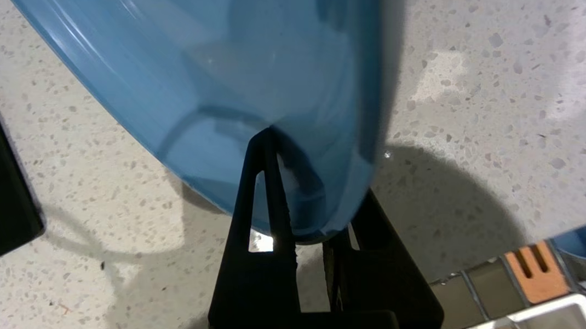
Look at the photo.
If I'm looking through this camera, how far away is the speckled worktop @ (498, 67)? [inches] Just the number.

5.8

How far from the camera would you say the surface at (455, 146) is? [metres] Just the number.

0.154

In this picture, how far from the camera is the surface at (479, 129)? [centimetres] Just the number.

15.1

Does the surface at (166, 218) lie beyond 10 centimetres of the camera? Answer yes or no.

Yes

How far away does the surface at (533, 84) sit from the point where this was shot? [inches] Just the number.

5.7

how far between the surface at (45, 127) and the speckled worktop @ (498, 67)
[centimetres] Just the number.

23.3

